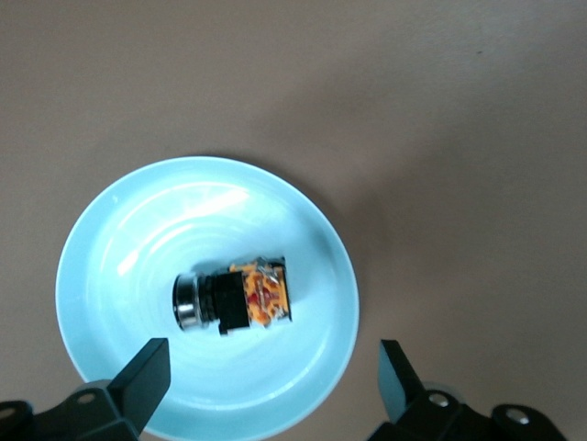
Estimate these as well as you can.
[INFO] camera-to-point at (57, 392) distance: 248 mm
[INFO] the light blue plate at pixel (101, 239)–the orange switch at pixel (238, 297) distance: 94 mm
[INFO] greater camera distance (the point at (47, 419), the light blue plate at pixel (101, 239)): the light blue plate at pixel (101, 239)
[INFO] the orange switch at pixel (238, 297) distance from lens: 203 mm
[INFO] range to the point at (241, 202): 214 mm
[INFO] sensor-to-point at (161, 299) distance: 229 mm
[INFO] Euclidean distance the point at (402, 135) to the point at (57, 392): 291 mm
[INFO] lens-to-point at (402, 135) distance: 215 mm
